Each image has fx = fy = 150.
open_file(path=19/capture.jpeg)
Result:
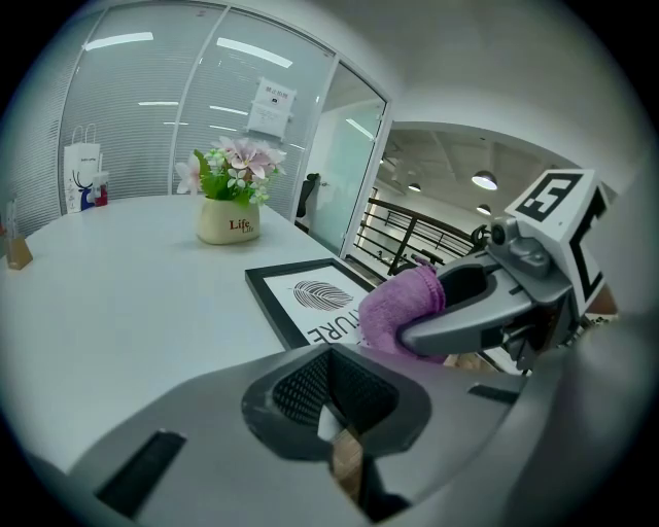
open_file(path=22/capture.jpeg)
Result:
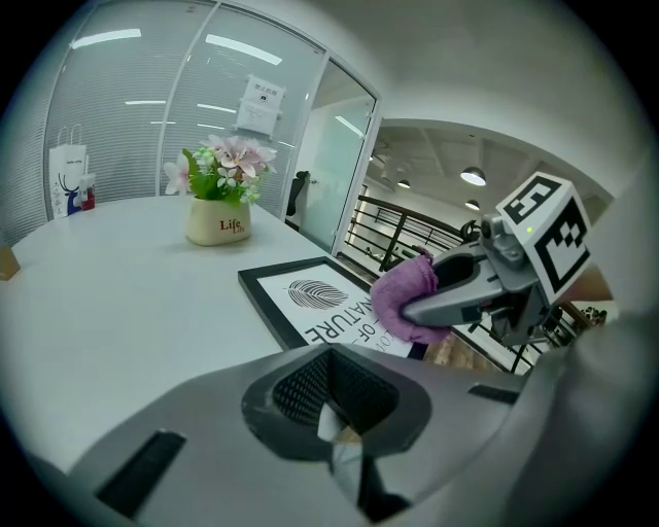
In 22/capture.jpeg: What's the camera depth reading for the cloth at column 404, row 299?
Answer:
around 15 centimetres
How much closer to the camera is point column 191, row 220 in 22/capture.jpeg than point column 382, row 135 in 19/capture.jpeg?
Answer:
144 centimetres
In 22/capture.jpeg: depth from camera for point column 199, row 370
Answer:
around 8 centimetres
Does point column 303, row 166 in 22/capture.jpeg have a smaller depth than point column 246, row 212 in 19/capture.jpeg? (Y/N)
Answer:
N
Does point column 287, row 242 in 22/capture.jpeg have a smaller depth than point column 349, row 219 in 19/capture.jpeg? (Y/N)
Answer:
Y
